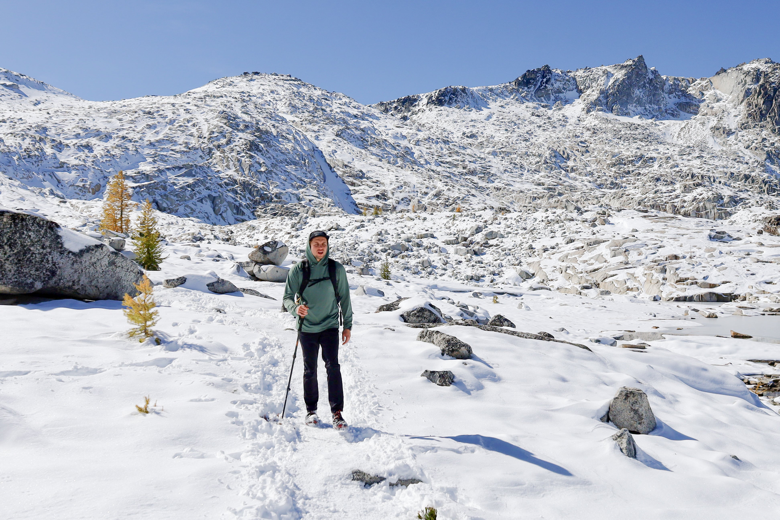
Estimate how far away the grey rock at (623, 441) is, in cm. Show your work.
Edges: (617, 432), (635, 458)
Actual size ~ 37.9 cm
Apparent size = sqrt((635 - 617)**2 + (458 - 432)**2) = 32 px
Focal length ~ 380 px
Depth = focal length * actual size / apparent size = 380 * 37.9 / 32 = 450.1 cm
